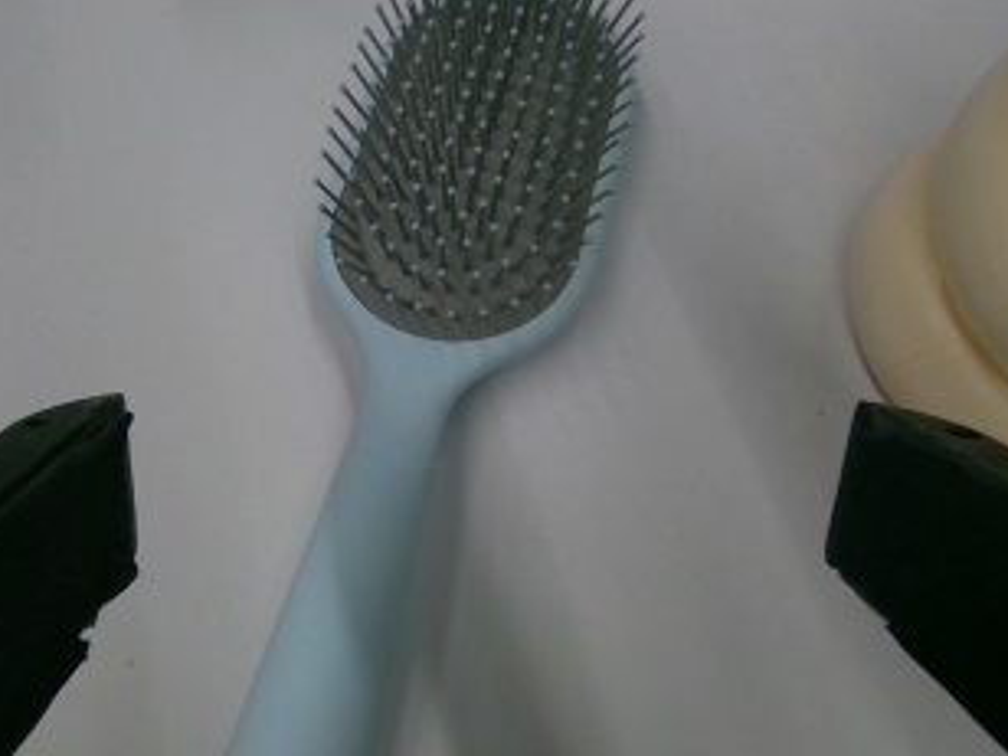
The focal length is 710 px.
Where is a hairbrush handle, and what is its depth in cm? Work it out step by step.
Position in the image: (315, 702)
Opposite edges: (303, 557), (407, 596)
Span in the image = √((407 − 303)² + (596 − 557)²) = 111 px
True span ≈ 2.4 cm
Distance from the camera = focal length × true span / span in the image = 710 × 2.4 / 111 = 15.4 cm
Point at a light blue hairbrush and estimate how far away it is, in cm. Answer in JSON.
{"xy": [482, 116], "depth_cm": 17.5}
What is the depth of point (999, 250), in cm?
12.6
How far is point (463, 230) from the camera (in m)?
0.17
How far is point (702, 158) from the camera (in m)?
0.20
